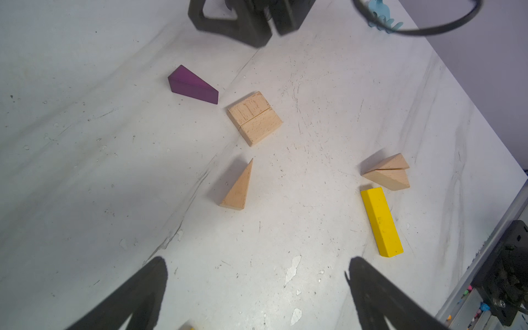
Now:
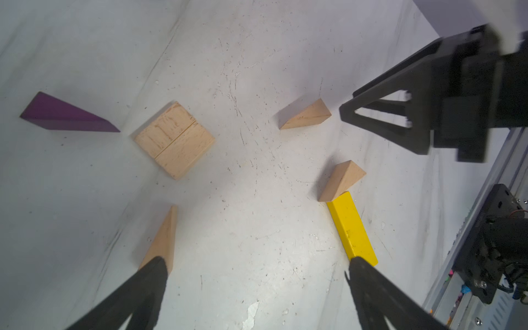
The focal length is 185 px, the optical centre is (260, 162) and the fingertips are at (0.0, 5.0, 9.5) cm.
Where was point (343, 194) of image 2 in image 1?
[376, 188]
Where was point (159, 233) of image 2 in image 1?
[238, 180]
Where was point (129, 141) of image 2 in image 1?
[222, 111]
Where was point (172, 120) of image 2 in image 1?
[255, 103]
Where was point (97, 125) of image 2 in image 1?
[208, 94]
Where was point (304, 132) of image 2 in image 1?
[346, 135]
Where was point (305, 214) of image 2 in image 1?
[343, 198]
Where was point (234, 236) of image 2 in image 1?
[287, 199]
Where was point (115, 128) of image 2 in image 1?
[216, 100]
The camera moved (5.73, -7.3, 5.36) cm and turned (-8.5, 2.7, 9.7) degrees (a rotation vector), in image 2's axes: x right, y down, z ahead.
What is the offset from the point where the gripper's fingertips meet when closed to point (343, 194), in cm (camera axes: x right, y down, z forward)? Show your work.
Match in image 1: (376, 188)
Lens distortion: small
With the camera's turn undone = (376, 188) rotated by (8.5, -2.7, -9.7) degrees = (364, 142)
Parallax in y = 142 − 194 = -52 px
Pixels from centre = 142 − 162 = -20 px
Depth = (focal length × move down − pixels from centre × move ahead) / parallax = (185 × (-7.3) − (-20) × 5.36) / (-52) = (-1350.5 − (-107.2)) / (-52) = -1243.3 / (-52) = 23.9 cm
Right of the camera ≈ 10.7 cm
Down from the camera ≈ 3.8 cm
Offset = (right, down, depth) − fingertips = (10.7, 3.8, 23.9) − (0.0, 5.0, 9.5) = (10.7, -1.2, 14.4) cm
Between the fingers? no
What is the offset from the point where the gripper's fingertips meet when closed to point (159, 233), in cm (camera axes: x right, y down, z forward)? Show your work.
Match in image 1: (238, 180)
Lens distortion: small
With the camera's turn undone = (238, 180) rotated by (8.5, -2.7, -9.7) degrees = (230, 157)
Parallax in y = 157 − 233 = -76 px
Pixels from centre = 157 − 162 = -5 px
Depth = (focal length × move down − pixels from centre × move ahead) / parallax = (185 × (-7.3) − (-5) × 5.36) / (-76) = (-1350.5 − (-26.8)) / (-76) = -1323.7 / (-76) = 17.4 cm
Right of the camera ≈ -9.4 cm
Down from the camera ≈ 6.2 cm
Offset = (right, down, depth) − fingertips = (-9.4, 6.2, 17.4) − (0.0, 5.0, 9.5) = (-9.4, 1.2, 7.9) cm
Between the fingers? no
